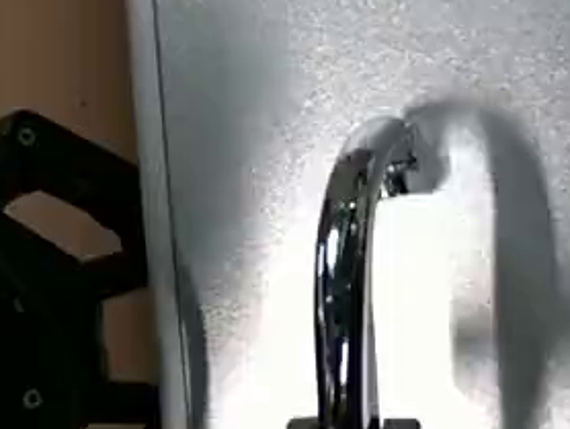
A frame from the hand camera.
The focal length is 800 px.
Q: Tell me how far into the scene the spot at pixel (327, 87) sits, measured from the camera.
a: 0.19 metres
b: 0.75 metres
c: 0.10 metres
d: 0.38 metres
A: a
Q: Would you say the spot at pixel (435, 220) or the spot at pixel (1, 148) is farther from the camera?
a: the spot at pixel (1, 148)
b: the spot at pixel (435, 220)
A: a
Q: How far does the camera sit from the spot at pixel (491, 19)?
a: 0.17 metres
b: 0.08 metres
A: a
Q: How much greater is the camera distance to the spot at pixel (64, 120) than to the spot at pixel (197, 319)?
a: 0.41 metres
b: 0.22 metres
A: b
